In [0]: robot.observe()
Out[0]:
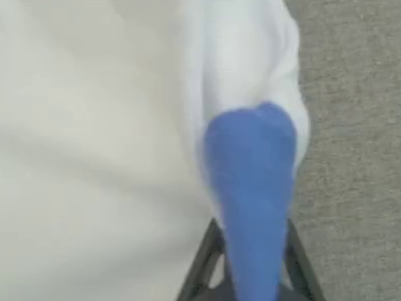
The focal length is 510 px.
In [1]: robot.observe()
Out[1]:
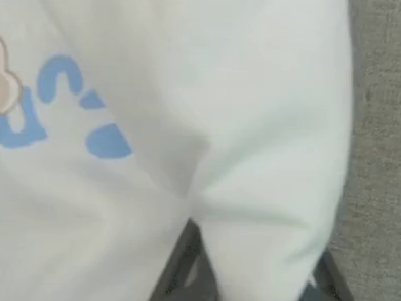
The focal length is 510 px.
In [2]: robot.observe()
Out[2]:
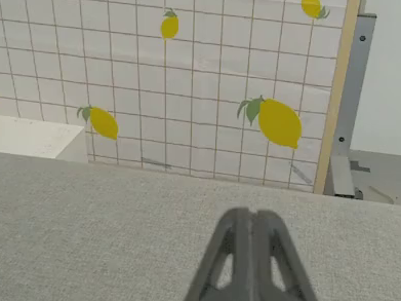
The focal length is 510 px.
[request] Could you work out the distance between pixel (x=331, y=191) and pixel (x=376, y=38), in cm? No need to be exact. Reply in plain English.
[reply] distance from pixel (x=331, y=191) to pixel (x=376, y=38) is roughly 30 centimetres
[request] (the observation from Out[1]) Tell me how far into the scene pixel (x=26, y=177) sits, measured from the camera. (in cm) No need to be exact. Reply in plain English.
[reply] The camera sees pixel (x=26, y=177) at a depth of 12 centimetres.
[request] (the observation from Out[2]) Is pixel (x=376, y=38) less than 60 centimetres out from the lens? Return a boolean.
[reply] False
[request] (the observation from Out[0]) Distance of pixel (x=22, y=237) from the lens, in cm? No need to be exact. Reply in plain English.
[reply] The camera depth at pixel (x=22, y=237) is 16 centimetres.
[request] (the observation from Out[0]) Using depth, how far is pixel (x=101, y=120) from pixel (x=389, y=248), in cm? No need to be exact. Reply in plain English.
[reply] Measured point to point, pixel (x=101, y=120) and pixel (x=389, y=248) are 9 centimetres apart.
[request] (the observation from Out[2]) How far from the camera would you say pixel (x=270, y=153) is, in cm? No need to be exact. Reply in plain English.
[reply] Seen from the camera, pixel (x=270, y=153) lies at a depth of 92 centimetres.
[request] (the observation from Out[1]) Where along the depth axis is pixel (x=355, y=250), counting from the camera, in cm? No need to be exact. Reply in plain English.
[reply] Pixel (x=355, y=250) lies at roughly 14 centimetres from the camera.
